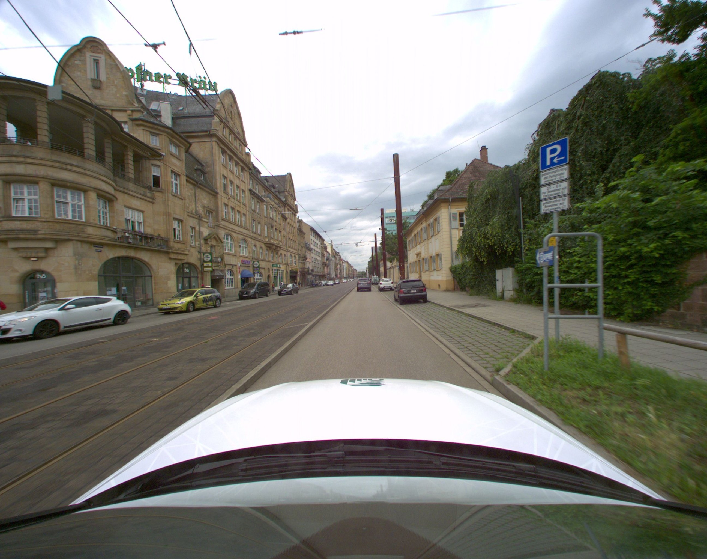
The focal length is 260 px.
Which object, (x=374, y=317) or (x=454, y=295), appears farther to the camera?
(x=454, y=295)

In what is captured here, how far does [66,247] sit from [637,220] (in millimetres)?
24976

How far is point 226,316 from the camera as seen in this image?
11891 mm

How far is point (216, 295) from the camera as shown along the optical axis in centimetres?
1875

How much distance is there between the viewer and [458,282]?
66.9 feet

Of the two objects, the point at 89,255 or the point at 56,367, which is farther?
the point at 89,255

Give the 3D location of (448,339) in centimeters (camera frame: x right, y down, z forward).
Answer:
(214, 143, 627)

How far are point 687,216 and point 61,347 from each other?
1476 centimetres

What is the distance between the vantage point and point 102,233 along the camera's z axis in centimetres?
1629

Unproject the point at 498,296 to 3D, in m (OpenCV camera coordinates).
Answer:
(6.55, 0.88, 12.40)

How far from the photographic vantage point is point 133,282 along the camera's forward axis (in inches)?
882

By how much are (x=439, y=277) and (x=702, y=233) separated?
18.3 meters

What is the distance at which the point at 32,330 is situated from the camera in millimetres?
8780

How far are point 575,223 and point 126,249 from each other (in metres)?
25.0

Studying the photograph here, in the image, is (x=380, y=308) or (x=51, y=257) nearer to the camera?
(x=380, y=308)

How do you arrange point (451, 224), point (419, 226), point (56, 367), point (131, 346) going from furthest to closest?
point (419, 226) > point (451, 224) > point (131, 346) > point (56, 367)

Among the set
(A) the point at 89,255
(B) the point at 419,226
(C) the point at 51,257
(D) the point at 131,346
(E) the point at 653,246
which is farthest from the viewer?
(B) the point at 419,226

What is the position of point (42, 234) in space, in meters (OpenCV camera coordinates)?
(-16.83, -2.28, 14.07)

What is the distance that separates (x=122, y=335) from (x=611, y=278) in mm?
13922

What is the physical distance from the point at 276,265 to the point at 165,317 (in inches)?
1360

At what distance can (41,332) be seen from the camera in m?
8.99

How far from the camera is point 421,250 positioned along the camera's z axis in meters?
28.9

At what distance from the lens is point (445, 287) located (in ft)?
71.7
